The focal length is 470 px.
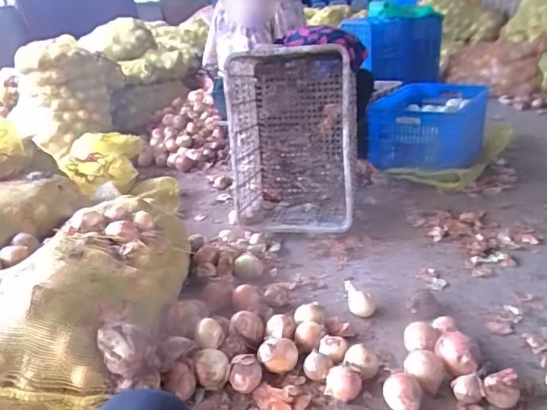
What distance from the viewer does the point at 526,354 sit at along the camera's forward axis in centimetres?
90.9

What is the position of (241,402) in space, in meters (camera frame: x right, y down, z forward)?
(-0.059, 0.367, 0.867)

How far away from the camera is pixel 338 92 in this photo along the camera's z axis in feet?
4.858

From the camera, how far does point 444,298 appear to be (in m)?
1.111

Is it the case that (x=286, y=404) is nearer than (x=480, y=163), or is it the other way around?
(x=286, y=404)

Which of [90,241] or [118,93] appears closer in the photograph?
[90,241]

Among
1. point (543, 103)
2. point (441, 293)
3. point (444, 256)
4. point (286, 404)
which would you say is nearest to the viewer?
point (286, 404)

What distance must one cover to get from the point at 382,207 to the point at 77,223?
0.936 m

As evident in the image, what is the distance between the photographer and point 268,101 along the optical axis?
5.142 feet

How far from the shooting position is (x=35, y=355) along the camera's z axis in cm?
76.0

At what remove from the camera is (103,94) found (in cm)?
233.4

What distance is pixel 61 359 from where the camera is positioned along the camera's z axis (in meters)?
0.766

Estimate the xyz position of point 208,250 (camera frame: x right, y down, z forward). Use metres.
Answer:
(-0.178, 0.124, 1.278)

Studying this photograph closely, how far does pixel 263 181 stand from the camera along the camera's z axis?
166.5 cm

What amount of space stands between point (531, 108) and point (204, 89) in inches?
66.42

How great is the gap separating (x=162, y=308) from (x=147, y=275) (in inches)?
3.56

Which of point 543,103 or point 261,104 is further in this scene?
point 543,103

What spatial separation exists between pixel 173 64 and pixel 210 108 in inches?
26.21

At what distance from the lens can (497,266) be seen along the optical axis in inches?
46.18

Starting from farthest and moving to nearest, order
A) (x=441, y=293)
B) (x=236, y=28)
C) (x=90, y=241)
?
(x=236, y=28) → (x=441, y=293) → (x=90, y=241)

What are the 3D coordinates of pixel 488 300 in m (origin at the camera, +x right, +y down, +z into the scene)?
(0.493, 0.219, 1.070)

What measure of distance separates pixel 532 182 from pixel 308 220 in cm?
81.0

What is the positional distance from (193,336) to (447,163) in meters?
1.204
